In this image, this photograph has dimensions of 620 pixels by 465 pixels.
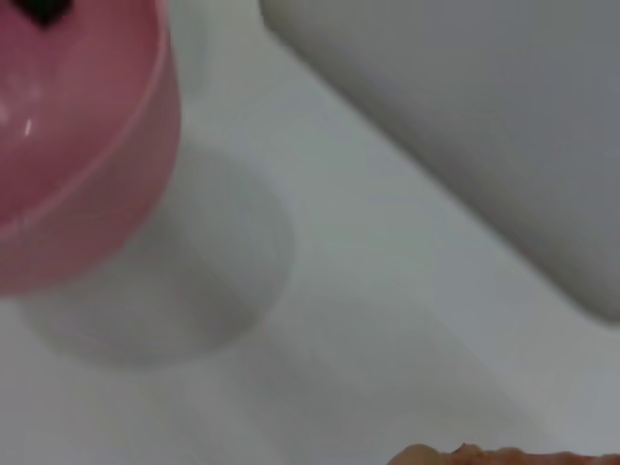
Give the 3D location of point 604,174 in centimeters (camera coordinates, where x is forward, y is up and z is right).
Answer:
(34.7, 3.5, 16.9)

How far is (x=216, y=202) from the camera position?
0.381 metres

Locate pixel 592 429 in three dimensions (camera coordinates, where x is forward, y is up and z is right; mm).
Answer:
(348, -115, 162)

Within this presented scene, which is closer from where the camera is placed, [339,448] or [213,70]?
[339,448]

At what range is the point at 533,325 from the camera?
1.245 feet

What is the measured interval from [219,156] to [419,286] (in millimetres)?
161

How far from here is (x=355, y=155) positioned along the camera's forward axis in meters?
0.426

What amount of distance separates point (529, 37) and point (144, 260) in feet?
0.830

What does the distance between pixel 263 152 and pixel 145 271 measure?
0.120m

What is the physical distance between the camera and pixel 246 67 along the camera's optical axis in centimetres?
45.2

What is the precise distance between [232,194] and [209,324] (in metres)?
0.093

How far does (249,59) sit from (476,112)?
182 millimetres

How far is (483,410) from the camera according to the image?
34.1 centimetres

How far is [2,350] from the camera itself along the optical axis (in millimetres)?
306

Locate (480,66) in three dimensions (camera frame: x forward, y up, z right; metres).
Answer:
(0.358, 0.102, 0.100)

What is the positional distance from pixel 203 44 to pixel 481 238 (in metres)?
0.256

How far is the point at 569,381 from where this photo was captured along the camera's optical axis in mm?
362

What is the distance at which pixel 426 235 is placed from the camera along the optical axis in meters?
0.401

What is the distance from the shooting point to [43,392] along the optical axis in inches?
11.76
